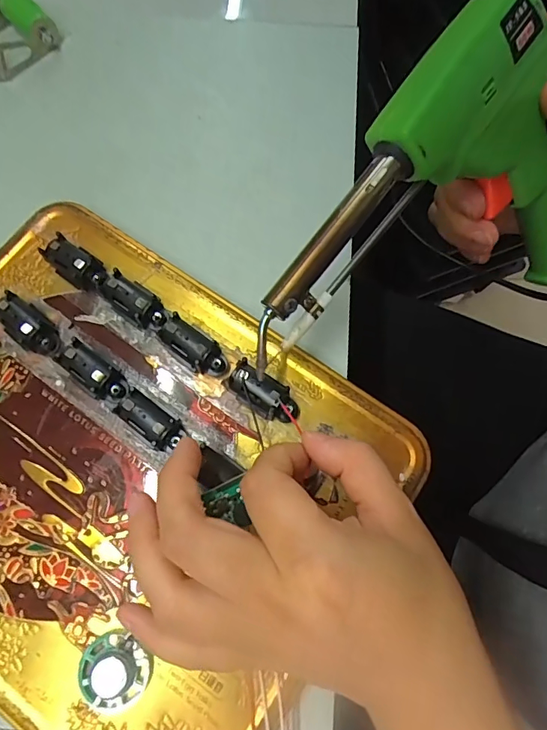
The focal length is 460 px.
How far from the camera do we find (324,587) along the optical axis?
0.140 meters

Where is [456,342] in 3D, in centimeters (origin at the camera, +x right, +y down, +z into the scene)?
(18.4, -2.3, 46.2)

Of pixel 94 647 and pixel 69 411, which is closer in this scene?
pixel 94 647

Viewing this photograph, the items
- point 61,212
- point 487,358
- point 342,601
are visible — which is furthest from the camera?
point 487,358

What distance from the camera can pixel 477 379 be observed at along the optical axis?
1.525ft

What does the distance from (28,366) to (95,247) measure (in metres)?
0.069

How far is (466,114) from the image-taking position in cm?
18.7

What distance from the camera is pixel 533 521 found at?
31.6cm

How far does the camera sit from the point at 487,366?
0.463 meters

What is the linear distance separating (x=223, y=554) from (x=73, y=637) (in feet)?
0.305

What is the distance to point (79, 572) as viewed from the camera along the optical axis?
19.4 cm

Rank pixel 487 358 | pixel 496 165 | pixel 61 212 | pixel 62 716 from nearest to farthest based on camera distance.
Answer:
pixel 62 716 < pixel 496 165 < pixel 61 212 < pixel 487 358

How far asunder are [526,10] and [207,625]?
0.838ft

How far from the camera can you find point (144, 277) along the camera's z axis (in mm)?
234

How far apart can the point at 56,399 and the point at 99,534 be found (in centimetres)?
6.4

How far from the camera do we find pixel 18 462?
20.6cm

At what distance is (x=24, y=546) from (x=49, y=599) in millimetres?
24

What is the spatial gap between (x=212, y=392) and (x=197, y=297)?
0.050 metres

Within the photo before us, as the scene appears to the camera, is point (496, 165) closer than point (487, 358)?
Yes

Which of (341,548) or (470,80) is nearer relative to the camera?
(341,548)

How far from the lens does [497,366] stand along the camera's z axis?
0.462 metres

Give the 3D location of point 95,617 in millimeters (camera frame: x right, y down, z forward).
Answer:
(-73, 104, 190)

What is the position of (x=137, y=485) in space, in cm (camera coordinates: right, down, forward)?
(-6.0, 5.3, 20.5)
